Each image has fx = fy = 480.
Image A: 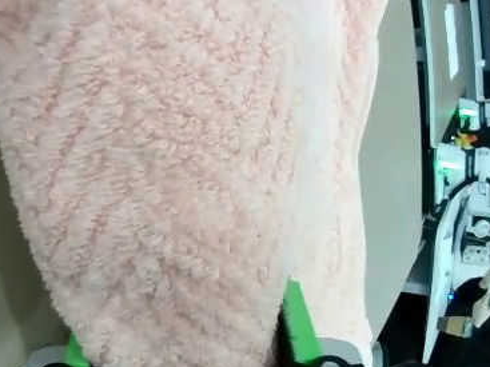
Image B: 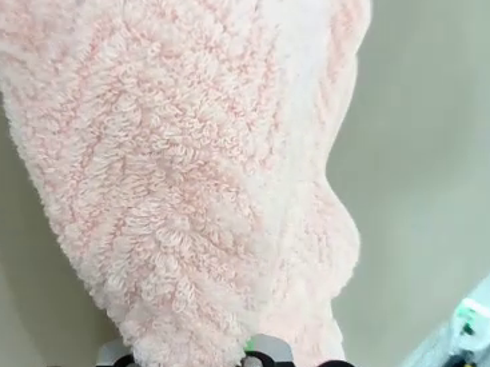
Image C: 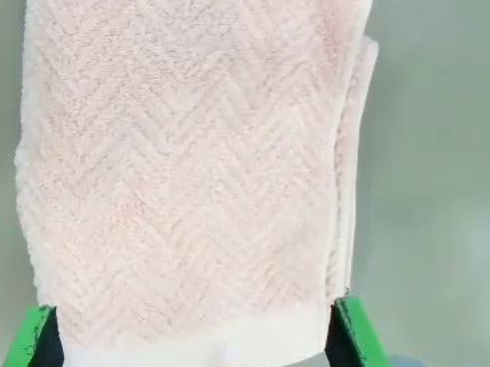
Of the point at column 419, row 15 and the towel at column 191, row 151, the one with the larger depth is the point at column 419, row 15.
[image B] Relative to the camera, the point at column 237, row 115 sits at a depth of 0.112 m.
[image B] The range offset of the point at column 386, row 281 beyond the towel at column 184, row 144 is 0.330 m.
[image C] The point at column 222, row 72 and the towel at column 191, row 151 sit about 0.043 m from each other.
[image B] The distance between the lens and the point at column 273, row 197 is 0.119 m.
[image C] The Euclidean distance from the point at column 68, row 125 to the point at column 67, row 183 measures 0.030 m.
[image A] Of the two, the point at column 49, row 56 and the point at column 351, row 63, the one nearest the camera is the point at column 49, row 56.
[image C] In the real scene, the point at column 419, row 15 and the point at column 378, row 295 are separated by 0.238 m, point to point.
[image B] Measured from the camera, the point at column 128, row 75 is 0.100 m away.
